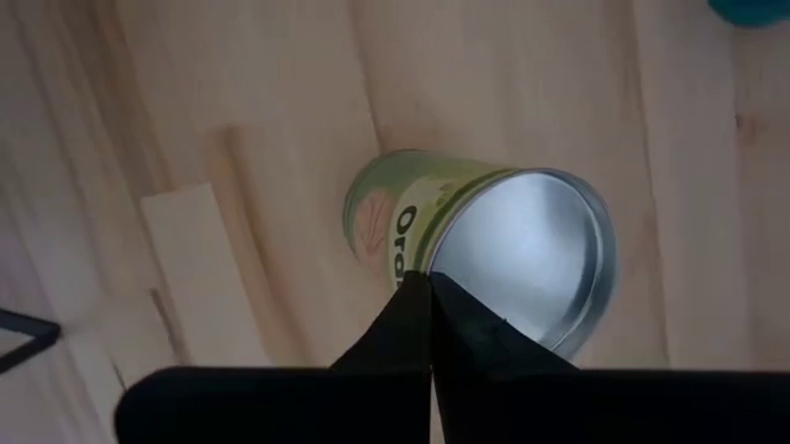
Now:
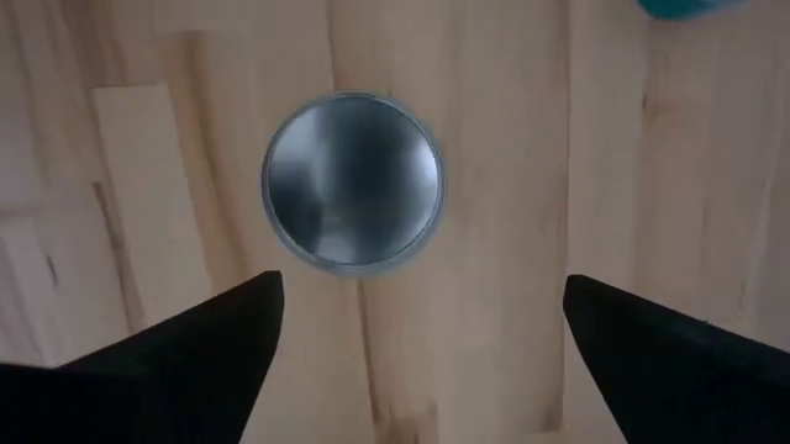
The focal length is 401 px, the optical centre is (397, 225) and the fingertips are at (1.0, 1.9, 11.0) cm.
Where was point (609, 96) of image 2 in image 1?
[693, 122]
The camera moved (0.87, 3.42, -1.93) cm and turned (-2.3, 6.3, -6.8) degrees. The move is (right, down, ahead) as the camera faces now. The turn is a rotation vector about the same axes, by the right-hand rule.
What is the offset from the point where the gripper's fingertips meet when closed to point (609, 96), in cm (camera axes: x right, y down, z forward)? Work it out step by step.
In image 1: (693, 122)
Lens distortion: small
Without the rotation = (693, 122) rotated by (2.3, -6.3, 6.8) degrees = (642, 144)
Shift in y = 144 − 96 = 48 px
Pixels from centre = 144 − 225 = -81 px
Depth = (focal length × move down − pixels from centre × move ahead) / shift = (401 × 3.42 − (-81) × (-1.93)) / 48 = (1371.42 − 156.33) / 48 = 1215.09 / 48 = 25.3 cm
Right of the camera ≈ 13.6 cm
Down from the camera ≈ -8.2 cm
From the fingertips = (right, down, depth) − fingertips = (13.6, -8.2, 25.3) − (1.0, 1.9, 11.0) = (12.6, -10.1, 14.3) cm
Between the fingers? no
